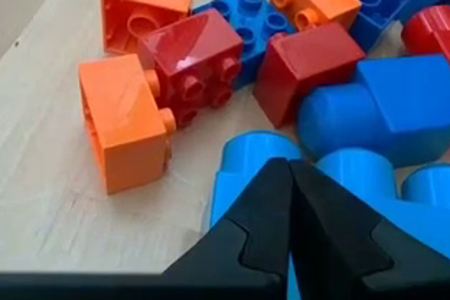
Q: What would the small orange cubes at <127, 123> measure tip to tip, in cm? A rough figure will do.
A: 4
Q: how wide is the small orange cubes at <127, 123>, more than 1cm?
A: Yes.
Q: Checking: how far is the small orange cubes at <127, 123> from the long blue brick at <429, 222>, in cm? A rough figure will do.
A: 9
